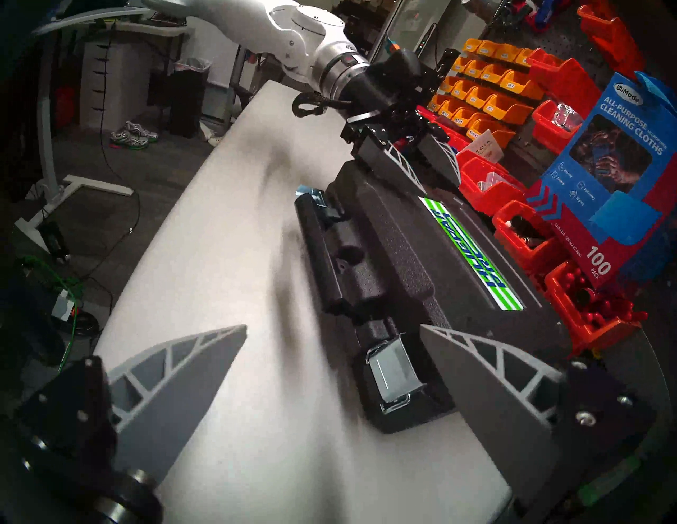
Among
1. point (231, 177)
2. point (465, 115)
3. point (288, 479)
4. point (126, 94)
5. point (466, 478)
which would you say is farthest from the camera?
point (126, 94)

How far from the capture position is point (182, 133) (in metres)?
1.997

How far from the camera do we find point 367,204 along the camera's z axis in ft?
0.777

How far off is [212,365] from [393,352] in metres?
0.117

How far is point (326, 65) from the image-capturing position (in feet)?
0.988

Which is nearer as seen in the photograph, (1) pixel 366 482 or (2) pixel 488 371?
(2) pixel 488 371

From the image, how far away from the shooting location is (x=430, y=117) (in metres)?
0.722

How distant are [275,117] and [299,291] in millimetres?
525

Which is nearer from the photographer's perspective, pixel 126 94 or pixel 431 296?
pixel 431 296

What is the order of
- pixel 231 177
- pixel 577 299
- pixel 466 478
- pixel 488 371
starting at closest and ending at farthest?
pixel 488 371 < pixel 466 478 < pixel 577 299 < pixel 231 177

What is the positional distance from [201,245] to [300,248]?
0.367 ft

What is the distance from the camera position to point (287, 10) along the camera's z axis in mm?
299

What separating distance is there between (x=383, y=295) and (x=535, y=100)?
2.326 ft

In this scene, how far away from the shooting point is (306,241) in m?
0.227

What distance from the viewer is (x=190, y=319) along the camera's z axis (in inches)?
7.91

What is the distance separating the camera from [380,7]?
318.6 cm

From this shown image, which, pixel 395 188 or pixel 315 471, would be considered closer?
pixel 315 471

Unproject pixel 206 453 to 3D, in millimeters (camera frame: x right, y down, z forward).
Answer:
(-82, 124, 143)

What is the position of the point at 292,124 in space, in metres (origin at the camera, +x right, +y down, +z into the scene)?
(-0.103, -0.338, 0.618)

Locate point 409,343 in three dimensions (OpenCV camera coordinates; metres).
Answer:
(0.049, 0.054, 0.163)

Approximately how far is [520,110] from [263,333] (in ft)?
2.419

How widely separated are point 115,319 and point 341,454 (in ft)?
0.650

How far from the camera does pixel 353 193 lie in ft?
0.834
